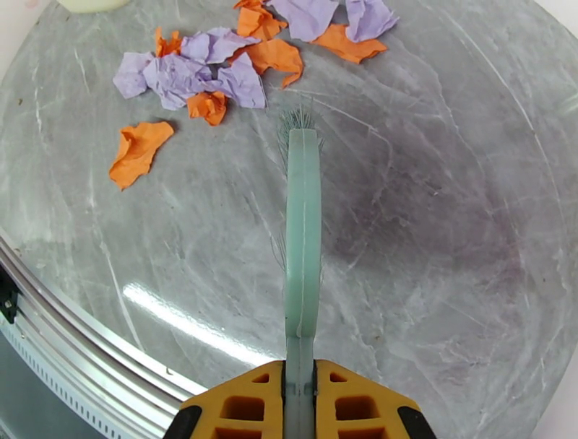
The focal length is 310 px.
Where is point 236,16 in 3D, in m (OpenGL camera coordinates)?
(-0.069, 0.231, -0.282)

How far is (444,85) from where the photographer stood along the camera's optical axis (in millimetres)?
267

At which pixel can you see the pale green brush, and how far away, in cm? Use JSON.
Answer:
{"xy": [303, 216], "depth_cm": 8.1}

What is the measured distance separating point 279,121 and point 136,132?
14.1cm

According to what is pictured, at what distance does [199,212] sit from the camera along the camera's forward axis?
26.8 centimetres

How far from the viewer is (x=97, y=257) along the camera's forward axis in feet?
0.889

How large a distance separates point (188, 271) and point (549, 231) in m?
0.389

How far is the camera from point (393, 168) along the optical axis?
263 millimetres

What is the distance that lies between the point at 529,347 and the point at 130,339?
44.5cm

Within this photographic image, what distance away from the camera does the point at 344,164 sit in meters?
0.265

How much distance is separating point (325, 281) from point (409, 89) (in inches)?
7.97

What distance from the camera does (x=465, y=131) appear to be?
26.3 cm

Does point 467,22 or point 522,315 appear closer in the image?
point 522,315

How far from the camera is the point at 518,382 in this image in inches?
9.45

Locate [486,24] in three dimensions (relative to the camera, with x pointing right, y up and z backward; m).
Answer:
(0.251, 0.258, -0.271)

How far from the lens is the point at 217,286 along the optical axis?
26.3 cm
